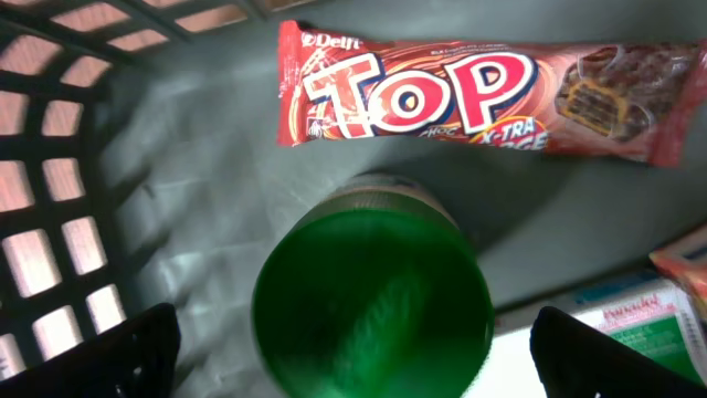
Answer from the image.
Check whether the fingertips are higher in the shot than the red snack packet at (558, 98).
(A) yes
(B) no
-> (B)
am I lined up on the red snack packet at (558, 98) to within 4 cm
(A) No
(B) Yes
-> (A)
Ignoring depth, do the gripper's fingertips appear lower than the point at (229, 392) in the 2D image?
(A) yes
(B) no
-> (B)
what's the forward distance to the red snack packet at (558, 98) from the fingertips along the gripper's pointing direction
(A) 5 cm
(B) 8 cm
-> (B)
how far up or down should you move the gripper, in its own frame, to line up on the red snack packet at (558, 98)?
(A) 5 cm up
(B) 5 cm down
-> (A)
